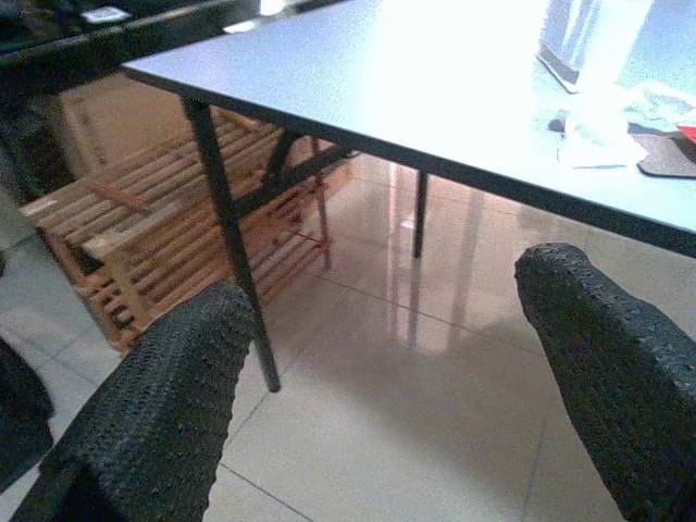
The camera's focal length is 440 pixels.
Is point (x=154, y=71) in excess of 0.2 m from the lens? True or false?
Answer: true
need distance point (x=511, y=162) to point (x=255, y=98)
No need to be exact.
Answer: 0.25 m
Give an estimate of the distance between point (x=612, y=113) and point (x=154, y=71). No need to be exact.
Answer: 0.48 m
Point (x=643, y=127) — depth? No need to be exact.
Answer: 0.31 m
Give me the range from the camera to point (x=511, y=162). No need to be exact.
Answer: 0.30 m
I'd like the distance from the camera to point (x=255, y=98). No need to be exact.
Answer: 0.42 m
